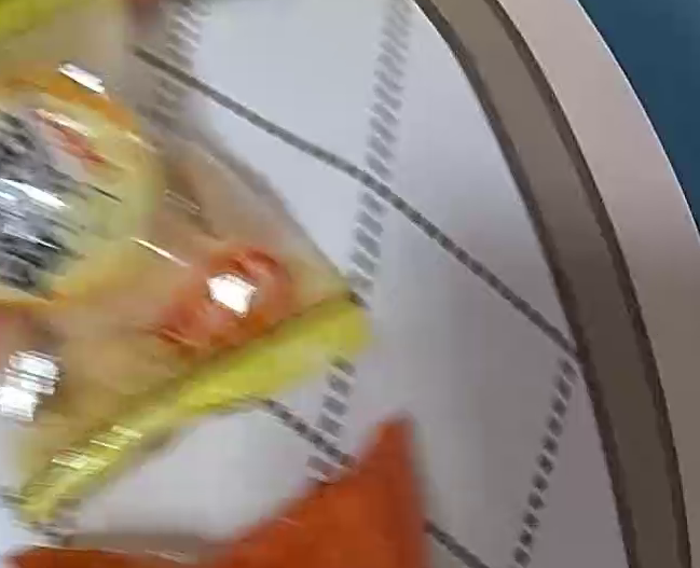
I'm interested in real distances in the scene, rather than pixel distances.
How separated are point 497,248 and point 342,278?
3.6cm

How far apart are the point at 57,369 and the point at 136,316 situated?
21mm

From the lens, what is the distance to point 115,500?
5.24 inches

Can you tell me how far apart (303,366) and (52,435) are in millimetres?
57

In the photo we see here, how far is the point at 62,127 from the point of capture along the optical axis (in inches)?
5.46

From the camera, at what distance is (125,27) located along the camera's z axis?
155 mm

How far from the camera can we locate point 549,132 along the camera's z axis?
6.03 inches

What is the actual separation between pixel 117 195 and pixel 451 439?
0.090 metres

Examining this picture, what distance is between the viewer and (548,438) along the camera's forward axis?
0.473 feet

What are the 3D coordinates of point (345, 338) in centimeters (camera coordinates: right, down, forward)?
(-0.1, 1.2, 14.1)

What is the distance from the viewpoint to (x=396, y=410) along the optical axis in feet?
0.469

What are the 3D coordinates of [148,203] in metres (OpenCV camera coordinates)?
(-0.042, -0.018, 0.139)

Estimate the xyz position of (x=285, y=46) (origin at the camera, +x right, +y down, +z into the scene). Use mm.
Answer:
(-13, -59, 158)

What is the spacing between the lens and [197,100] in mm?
151

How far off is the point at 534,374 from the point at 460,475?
29mm

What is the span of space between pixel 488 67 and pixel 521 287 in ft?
0.181

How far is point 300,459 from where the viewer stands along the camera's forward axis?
13.9 cm

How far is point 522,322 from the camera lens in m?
0.148
